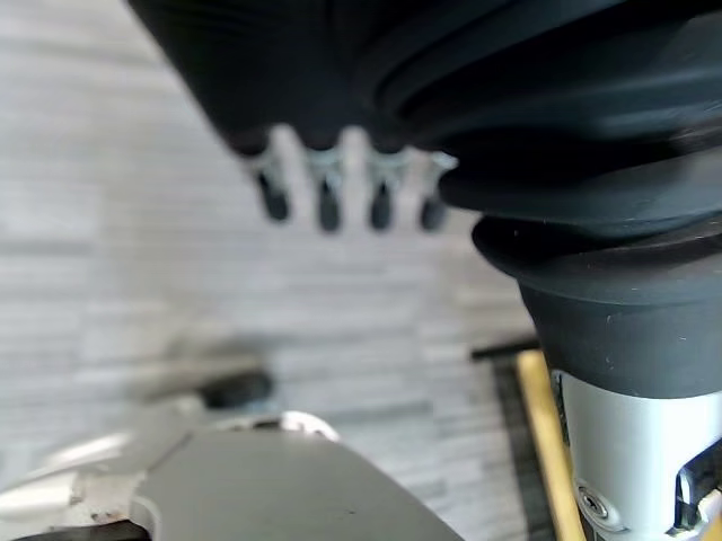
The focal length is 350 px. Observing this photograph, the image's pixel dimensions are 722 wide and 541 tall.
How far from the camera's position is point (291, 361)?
0.561 m

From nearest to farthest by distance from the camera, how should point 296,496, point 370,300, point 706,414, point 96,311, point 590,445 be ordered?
point 706,414 < point 590,445 < point 296,496 < point 96,311 < point 370,300

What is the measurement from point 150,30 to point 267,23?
1.06 inches

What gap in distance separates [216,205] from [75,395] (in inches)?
13.14

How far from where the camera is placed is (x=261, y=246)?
59.9 centimetres

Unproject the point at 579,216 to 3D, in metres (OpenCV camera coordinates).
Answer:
(0.039, -0.014, 0.066)

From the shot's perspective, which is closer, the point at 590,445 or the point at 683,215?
the point at 683,215

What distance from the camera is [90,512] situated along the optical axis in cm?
18.0

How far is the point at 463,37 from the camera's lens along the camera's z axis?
0.060 metres

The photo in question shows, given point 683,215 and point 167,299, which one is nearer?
point 683,215

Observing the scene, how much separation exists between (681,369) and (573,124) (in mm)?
68

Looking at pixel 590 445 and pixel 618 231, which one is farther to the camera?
pixel 590 445

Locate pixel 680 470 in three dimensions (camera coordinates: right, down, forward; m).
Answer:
(0.092, 0.053, 0.104)

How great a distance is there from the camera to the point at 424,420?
0.599 metres

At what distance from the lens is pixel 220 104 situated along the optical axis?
92mm

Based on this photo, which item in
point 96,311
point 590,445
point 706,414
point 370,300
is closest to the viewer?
point 706,414

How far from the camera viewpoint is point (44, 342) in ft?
1.538

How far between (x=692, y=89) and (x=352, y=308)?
0.575m

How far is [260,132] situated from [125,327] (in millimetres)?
518

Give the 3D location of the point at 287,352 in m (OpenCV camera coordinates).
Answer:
(-0.130, 0.098, 0.563)

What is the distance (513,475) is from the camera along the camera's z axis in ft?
2.036

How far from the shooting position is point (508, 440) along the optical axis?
0.637 m
